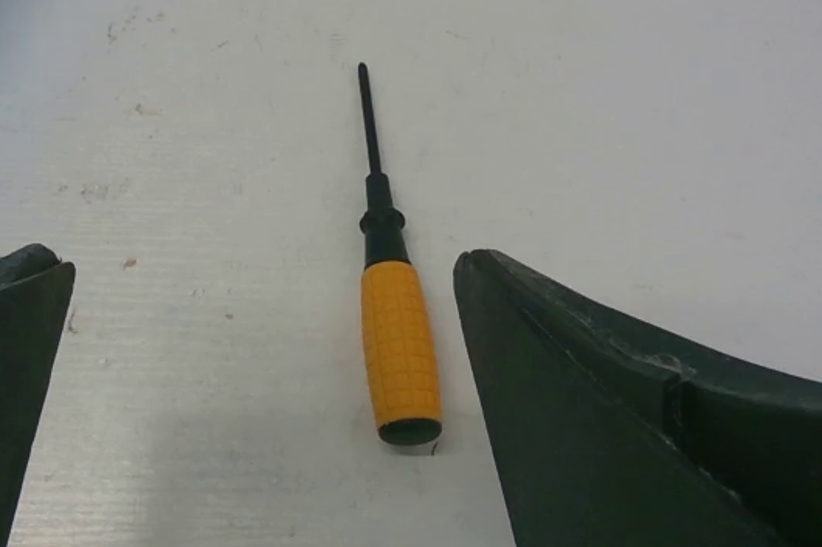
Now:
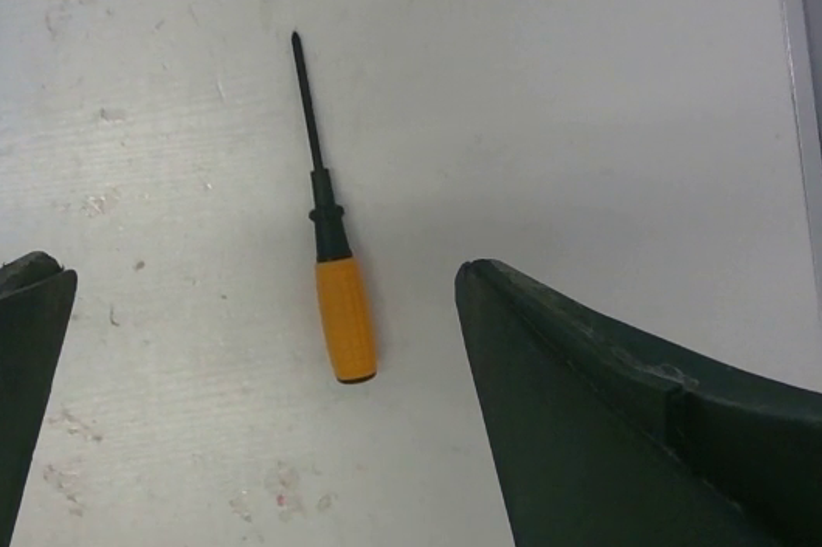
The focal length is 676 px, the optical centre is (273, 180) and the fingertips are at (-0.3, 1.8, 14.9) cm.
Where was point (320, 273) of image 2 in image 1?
[367, 283]
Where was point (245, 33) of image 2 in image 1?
[310, 61]
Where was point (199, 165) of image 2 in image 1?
[233, 168]
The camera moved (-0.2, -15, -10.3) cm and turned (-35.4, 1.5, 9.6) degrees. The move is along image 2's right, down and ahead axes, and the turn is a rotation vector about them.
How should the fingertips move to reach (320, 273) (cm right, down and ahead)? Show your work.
In image 1: (367, 283)
Lens distortion: small
With the camera's turn undone = (367, 283) rotated by (35.4, -1.5, -9.6) degrees = (337, -177)
Shift in y = -177 - 273 = -450 px
Pixels from centre = -177 - 180 = -357 px
Depth = (focal length * move down - pixels from centre * move ahead) / shift = (676 * (-15) - (-357) * (-10.3)) / (-450) = (-10140 - 3677.1) / (-450) = -13817.1 / (-450) = 30.7 cm
Right of the camera = (x - centre x) * depth / focal length = (320 - 273) * 30.7 / 676 = 2.1 cm
Down from the camera = (y - centre y) * depth / focal length = (273 - 180) * 30.7 / 676 = 4.2 cm
From the fingertips = (right, down, depth) - fingertips = (2.1, 4.2, 30.7) - (-0.3, 1.8, 14.9) = (2.4, 2.4, 15.8) cm
Between the fingers? no
